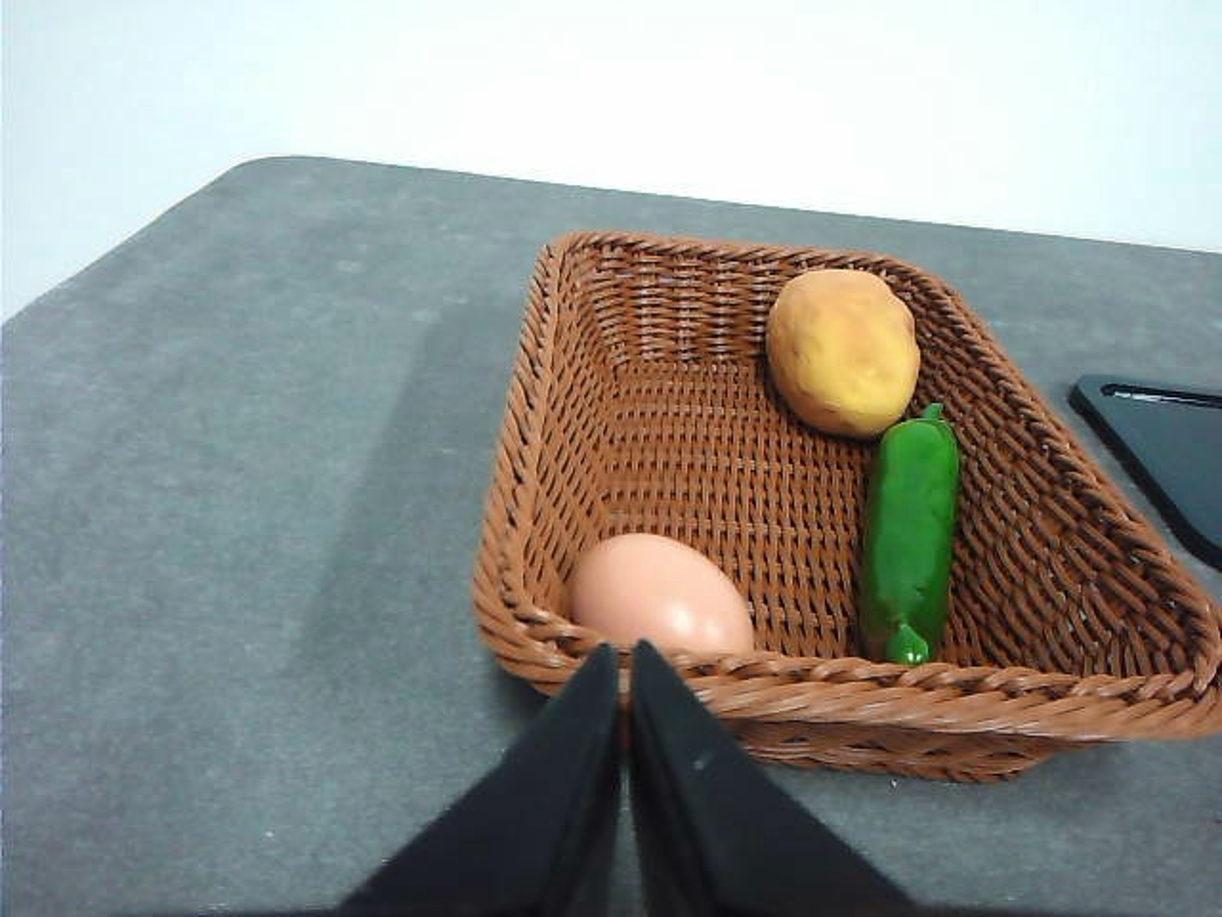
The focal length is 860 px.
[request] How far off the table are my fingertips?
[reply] 11.5 centimetres
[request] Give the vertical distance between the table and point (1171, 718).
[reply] 6.1 centimetres
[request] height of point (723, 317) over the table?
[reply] 3.2 centimetres
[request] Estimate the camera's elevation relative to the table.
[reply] 20.7 centimetres
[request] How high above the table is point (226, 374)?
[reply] 0.0 centimetres
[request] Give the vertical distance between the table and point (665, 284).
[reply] 4.5 centimetres
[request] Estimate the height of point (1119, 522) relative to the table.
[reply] 6.4 centimetres
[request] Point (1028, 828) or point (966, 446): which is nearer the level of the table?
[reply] point (1028, 828)
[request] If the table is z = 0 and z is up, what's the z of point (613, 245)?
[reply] 6.0 centimetres
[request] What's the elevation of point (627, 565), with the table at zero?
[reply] 4.7 centimetres
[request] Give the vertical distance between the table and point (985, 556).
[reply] 2.6 centimetres
